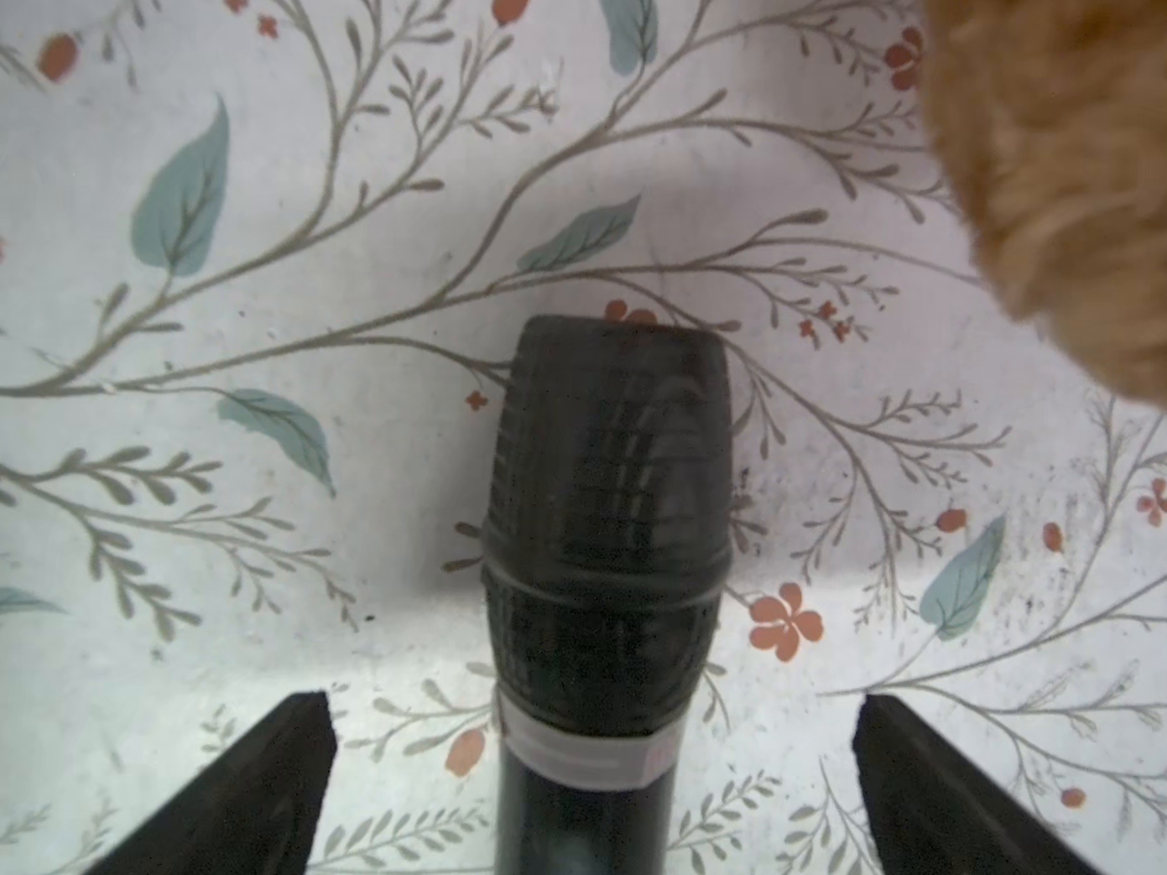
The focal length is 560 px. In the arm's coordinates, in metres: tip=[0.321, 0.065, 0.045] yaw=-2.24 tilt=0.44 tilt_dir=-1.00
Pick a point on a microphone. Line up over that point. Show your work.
Microphone: pixel (605, 528)
Spot straight below the gripper: (596, 731)
Gap right in the image ≈ -0.001 m
Gap up in the image ≈ 0.035 m
Image right, in the arm's axes = (cos(yaw), sin(yaw)) = (cos(-2.24), sin(-2.24)) = (-0.620, -0.784)
Image up, in the arm's axes = (-sin(yaw), cos(yaw)) = (0.784, -0.620)
Move = gap right · image right + gap up · image up = -0.001 · (-0.620, -0.784) + 0.035 · (0.784, -0.620) = (0.028, -0.021) m
Target = tip + move = (0.321, 0.065) + (0.028, -0.021) = (0.349, 0.044) m
Distance to move = √(0.028² + (-0.021)²) = 0.035 m
Lined up already (within 0.02 m)? 0.035 ≥ 0.02, so no
